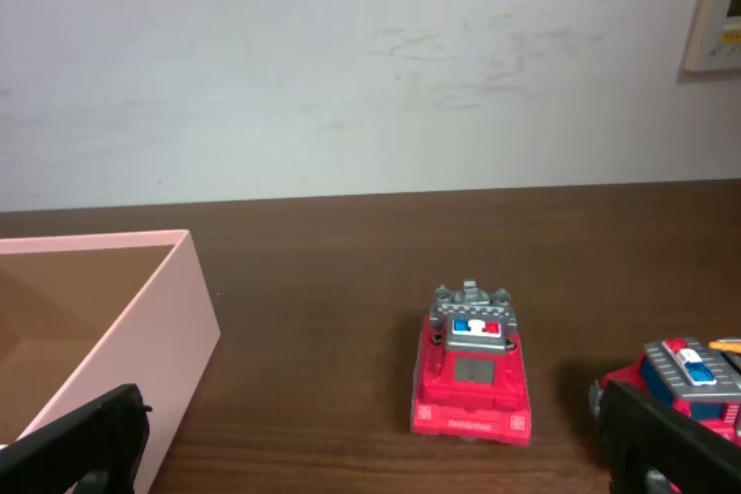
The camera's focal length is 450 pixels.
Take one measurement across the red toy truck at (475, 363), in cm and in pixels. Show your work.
True size ≈ 9.5 cm
Edges: (469, 437), (482, 289)
Size in the image = sqrt((482 - 469)^2 + (437 - 289)^2) = 149 px
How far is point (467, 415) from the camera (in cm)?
25.7
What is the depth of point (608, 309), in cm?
37.2
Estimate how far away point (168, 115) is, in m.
0.597
